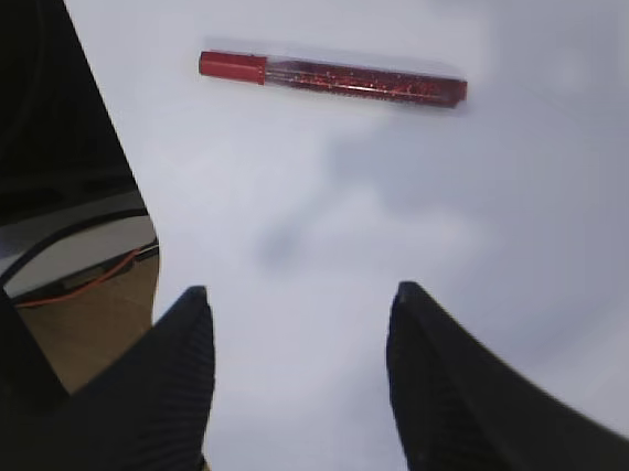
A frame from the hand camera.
length (the red glitter glue): 0.130 m
depth of the red glitter glue: 0.261 m
width (the red glitter glue): 0.014 m
